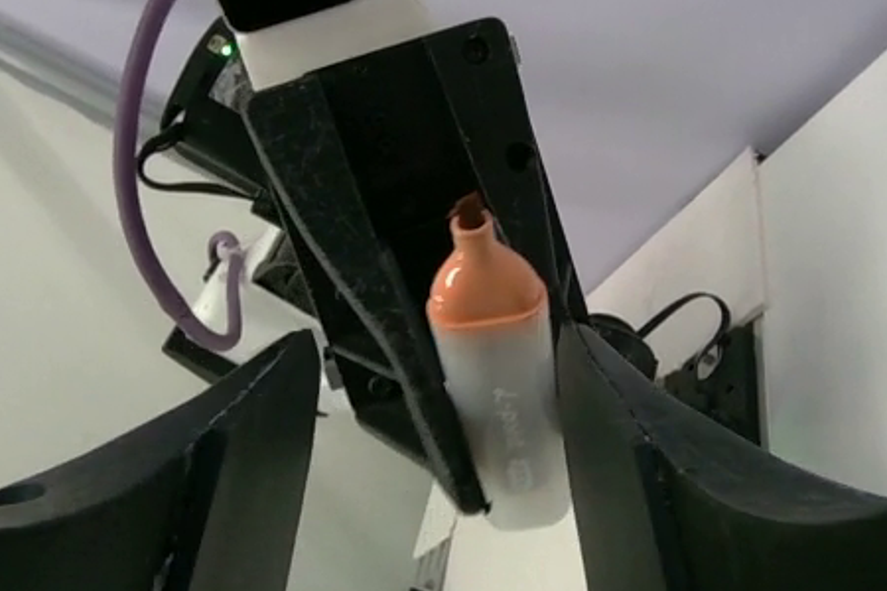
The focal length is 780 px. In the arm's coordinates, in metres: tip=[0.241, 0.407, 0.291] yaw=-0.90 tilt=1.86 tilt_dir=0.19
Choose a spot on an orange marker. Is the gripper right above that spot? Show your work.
Orange marker: pixel (489, 300)
Where the gripper would land: below the image
Offset right in the image ≈ 0.011 m
Offset up in the image ≈ 0.007 m
Image right, in the arm's axes = (cos(yaw), sin(yaw)) = (cos(-0.90), sin(-0.90)) = (0.622, -0.783)
Image up, in the arm's axes = (-sin(yaw), cos(yaw)) = (0.783, 0.622)
Move = offset right × image right + offset up × image up = 0.011 × (0.622, -0.783) + 0.007 × (0.783, 0.622) = (0.012, -0.004) m
New position = tip + move = (0.241, 0.407) + (0.012, -0.004) = (0.253, 0.403) m
Length of the move = √(0.012² + (-0.004)²) = 0.013 m
Lined up (within 0.02 m)? 0.013 < 0.02, so yes
